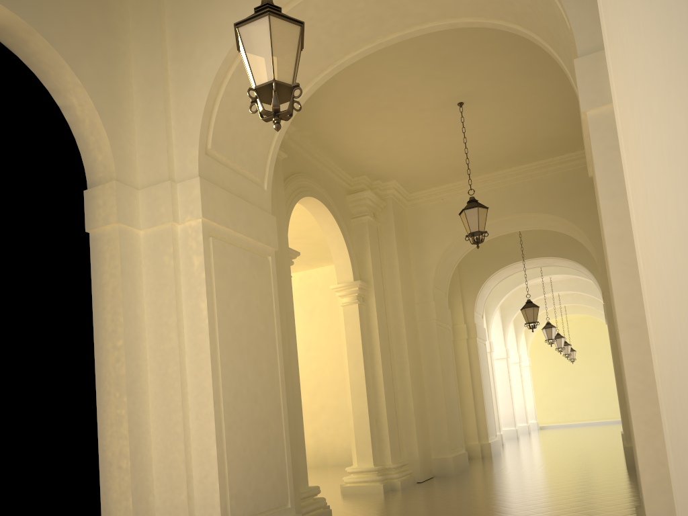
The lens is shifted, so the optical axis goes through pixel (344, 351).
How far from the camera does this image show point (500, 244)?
17561mm

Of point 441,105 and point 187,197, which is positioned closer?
point 187,197

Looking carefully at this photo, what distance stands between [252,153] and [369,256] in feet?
19.3

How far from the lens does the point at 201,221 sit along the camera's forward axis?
5.89 meters

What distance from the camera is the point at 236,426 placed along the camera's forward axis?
5.98m

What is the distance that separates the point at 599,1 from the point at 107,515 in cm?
563

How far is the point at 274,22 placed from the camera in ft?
11.8

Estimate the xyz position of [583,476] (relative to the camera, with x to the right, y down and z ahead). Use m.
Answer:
(4.49, 2.34, 11.03)

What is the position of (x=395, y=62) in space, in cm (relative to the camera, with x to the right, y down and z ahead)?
(76, -426, 866)

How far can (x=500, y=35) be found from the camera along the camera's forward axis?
8.26m

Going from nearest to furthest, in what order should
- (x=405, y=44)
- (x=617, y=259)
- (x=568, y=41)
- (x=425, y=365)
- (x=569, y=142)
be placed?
1. (x=617, y=259)
2. (x=568, y=41)
3. (x=405, y=44)
4. (x=569, y=142)
5. (x=425, y=365)

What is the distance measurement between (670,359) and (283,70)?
3341mm

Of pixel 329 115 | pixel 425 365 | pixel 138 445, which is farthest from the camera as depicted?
pixel 425 365

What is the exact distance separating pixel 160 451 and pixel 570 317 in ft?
113

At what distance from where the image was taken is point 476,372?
17.6 m

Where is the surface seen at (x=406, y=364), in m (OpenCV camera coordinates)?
(1.36, 0.27, 12.77)

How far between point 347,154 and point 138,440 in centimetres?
777

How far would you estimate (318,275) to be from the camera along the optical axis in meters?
20.1

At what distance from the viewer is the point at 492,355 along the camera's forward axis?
22743 mm

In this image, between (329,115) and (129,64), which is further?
(329,115)

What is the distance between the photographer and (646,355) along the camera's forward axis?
415 cm

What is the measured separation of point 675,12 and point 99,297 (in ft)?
19.7

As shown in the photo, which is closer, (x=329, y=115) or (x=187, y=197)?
(x=187, y=197)
